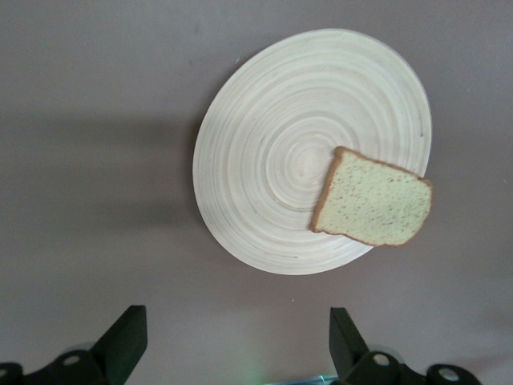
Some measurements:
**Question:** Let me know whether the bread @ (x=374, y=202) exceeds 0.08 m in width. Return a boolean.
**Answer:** True

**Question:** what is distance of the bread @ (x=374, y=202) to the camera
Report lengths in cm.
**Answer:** About 39.9 cm

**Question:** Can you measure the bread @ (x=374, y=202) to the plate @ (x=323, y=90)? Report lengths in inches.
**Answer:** About 6.1 in

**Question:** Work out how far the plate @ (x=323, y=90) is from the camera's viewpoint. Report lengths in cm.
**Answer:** About 35.5 cm

